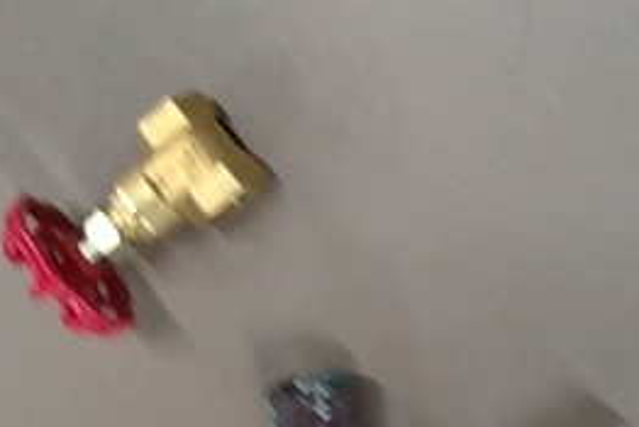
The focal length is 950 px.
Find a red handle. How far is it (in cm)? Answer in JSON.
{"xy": [93, 298], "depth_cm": 28.1}
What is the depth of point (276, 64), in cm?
28.4
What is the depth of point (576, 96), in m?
0.26
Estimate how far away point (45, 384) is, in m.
0.34
